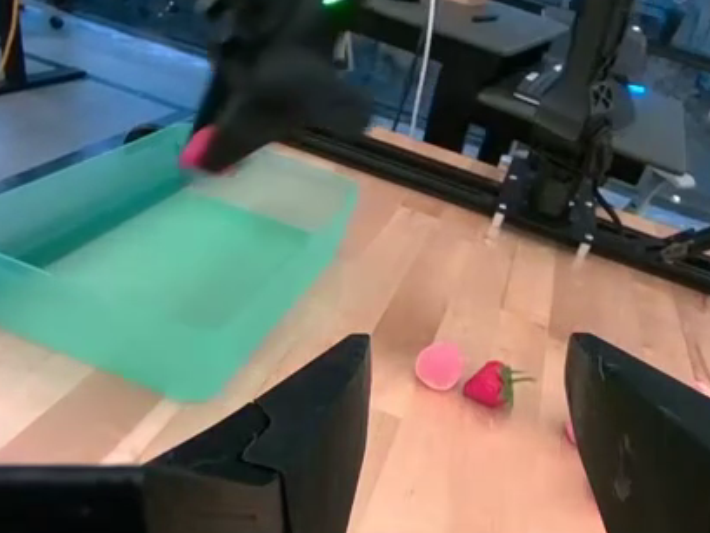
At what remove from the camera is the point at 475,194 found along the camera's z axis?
68.3 centimetres

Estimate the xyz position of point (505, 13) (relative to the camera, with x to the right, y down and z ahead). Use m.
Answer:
(0.324, -0.543, 1.175)

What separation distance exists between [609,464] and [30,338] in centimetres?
37.8

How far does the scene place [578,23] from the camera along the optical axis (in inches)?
20.98

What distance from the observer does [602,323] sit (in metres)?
0.523

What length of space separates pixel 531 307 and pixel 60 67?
331.5 centimetres

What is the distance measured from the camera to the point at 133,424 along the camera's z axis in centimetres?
34.0

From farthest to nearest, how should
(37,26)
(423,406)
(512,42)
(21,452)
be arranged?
(37,26)
(512,42)
(423,406)
(21,452)

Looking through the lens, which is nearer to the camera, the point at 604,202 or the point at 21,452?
the point at 21,452

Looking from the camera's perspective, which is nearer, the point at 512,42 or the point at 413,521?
the point at 413,521

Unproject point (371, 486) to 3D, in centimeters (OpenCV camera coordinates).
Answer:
(1.0, 12.9, 33.1)

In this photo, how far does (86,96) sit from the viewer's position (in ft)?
9.692

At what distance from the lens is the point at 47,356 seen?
1.213 feet

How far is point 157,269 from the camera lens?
1.520 feet

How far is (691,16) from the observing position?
274.0 cm

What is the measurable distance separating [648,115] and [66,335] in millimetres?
1072

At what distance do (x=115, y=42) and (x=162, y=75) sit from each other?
1.854 feet

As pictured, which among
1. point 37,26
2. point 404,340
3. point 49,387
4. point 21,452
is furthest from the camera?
point 37,26

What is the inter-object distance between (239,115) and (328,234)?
15.0 centimetres

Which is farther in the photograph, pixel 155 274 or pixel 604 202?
pixel 604 202

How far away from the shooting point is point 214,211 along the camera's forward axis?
0.553 m

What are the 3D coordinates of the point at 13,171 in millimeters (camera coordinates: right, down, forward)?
(-1261, -353, 2243)

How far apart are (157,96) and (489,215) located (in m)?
2.838
